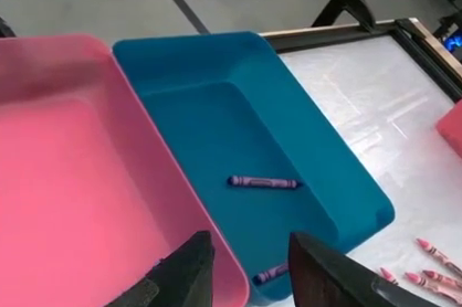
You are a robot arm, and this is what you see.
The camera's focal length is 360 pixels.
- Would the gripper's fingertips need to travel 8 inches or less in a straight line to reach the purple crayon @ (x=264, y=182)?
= nope
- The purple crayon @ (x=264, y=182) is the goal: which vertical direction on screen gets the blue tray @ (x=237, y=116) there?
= down
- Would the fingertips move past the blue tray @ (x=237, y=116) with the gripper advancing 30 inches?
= yep
